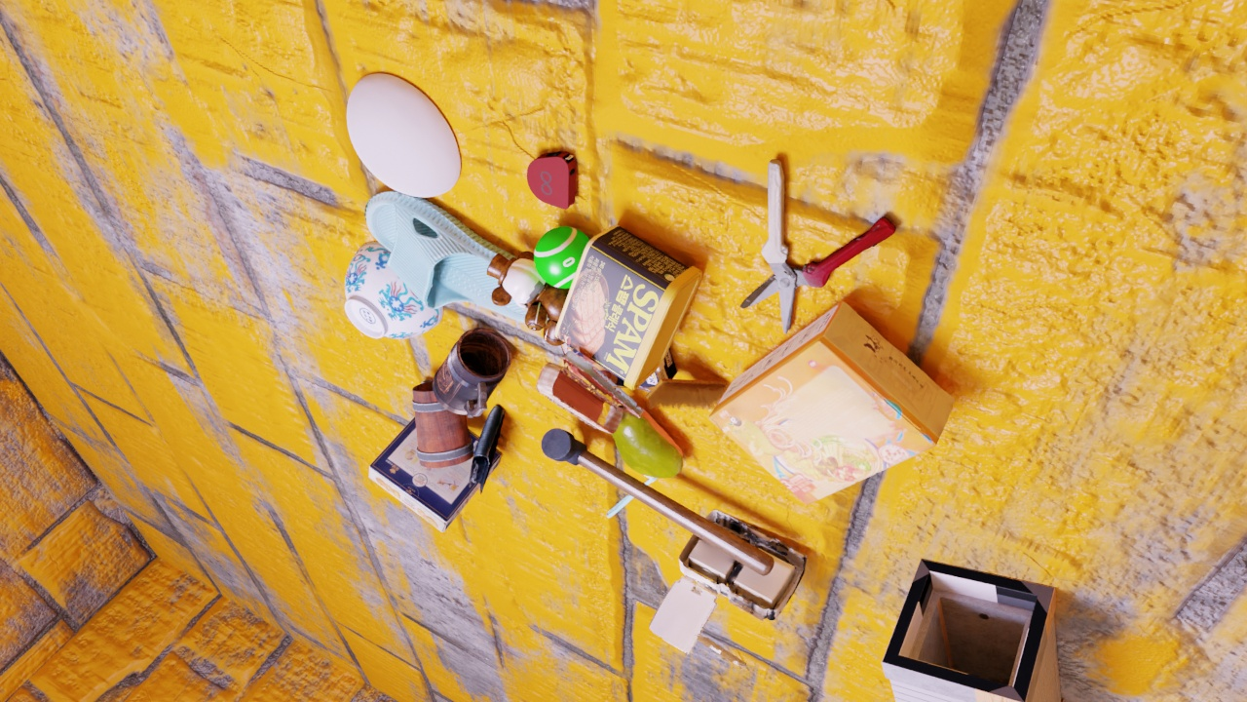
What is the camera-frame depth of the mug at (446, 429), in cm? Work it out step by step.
Opposite edges: (431, 381), (437, 467)
Physical size across the view ≈ 12.7 cm
Size in pixels = √((437 − 431)² + (467 − 381)²) = 86 px
Focal length ≈ 890 px
Depth = focal length × physical size ÷ size in pixels = 890 × 12.7 ÷ 86 = 131.4 cm
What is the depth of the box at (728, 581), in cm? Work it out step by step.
Opposite edges: (754, 527), (684, 653)
Physical size across the view ≈ 18.2 cm
Size in pixels = √((754 − 684)² + (653 − 527)²) = 144 px
Depth = focal length × physical size ÷ size in pixels = 890 × 18.2 ÷ 144 = 112.5 cm
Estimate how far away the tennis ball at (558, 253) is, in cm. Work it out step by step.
Opposite edges: (572, 226), (549, 285)
Physical size across the view ≈ 6.6 cm
Size in pixels = √((572 − 549)² + (285 − 226)²) = 63 px
Depth = focal length × physical size ÷ size in pixels = 890 × 6.6 ÷ 63 = 93.2 cm
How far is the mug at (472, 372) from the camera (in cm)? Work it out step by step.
Opposite edges: (494, 330), (449, 410)
Physical size across the view ≈ 12.2 cm
Size in pixels = √((494 − 449)² + (410 − 330)²) = 92 px
Depth = focal length × physical size ÷ size in pixels = 890 × 12.2 ÷ 92 = 118.0 cm
